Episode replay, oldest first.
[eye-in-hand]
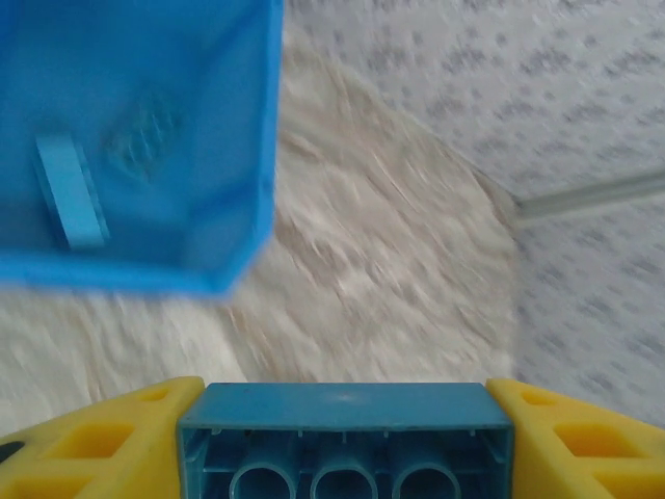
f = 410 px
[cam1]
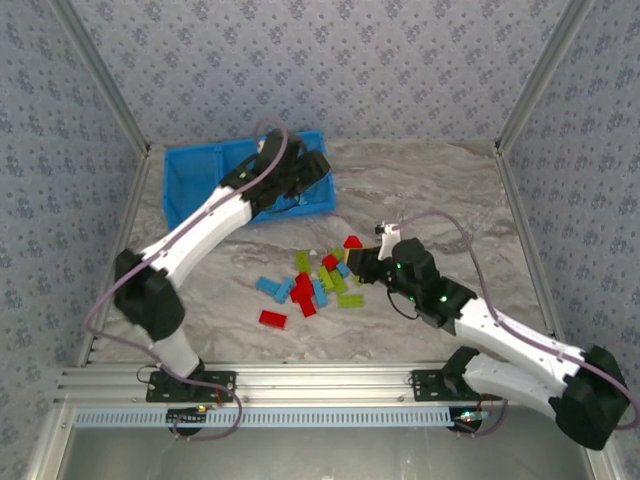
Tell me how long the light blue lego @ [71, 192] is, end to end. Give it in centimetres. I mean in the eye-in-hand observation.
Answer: Roughly 7.1 centimetres.
